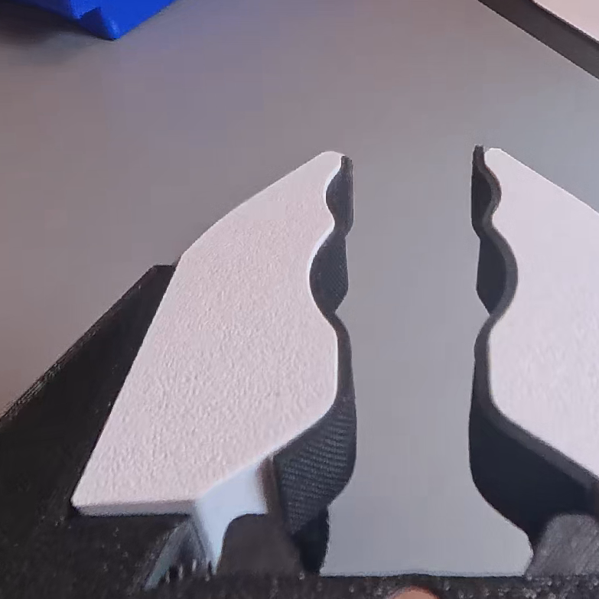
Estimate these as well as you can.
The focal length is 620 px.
Q: how far away is the point at <193, 68> from the camera in this shot
A: Roughly 0.339 m.
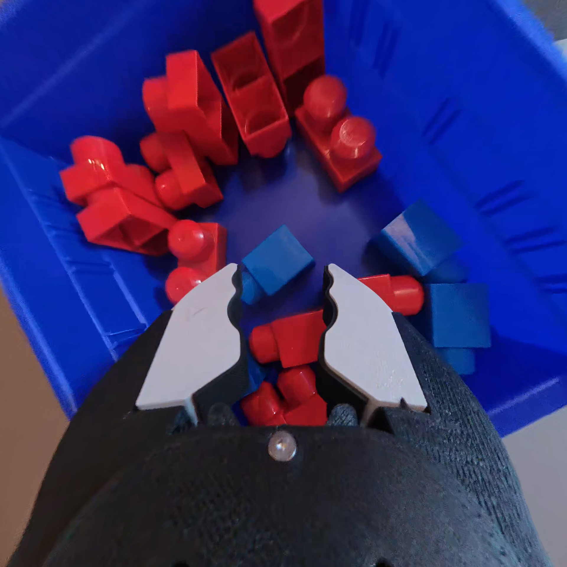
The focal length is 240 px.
Q: how far away is the point at <98, 193> from the camera in this shot
A: Roughly 0.140 m.
